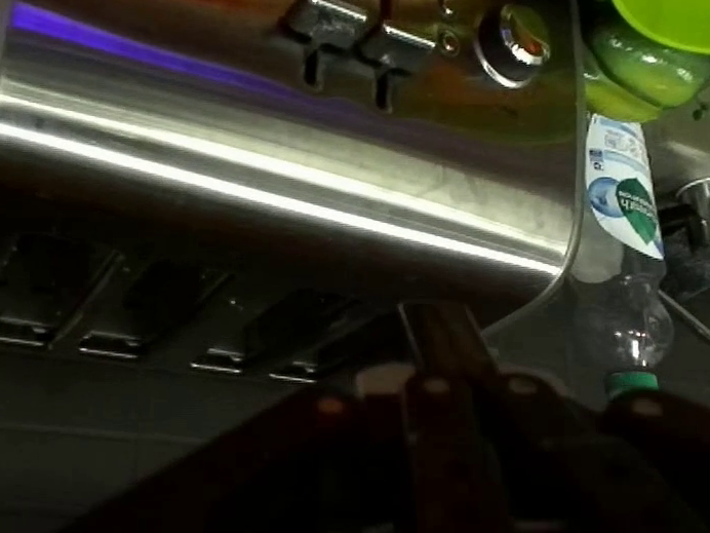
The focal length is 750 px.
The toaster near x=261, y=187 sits 29.0 centimetres from the camera.
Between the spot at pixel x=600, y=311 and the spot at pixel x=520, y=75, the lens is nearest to the spot at pixel x=520, y=75.
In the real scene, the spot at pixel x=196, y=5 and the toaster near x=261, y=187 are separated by 7.0 centimetres, point to point.
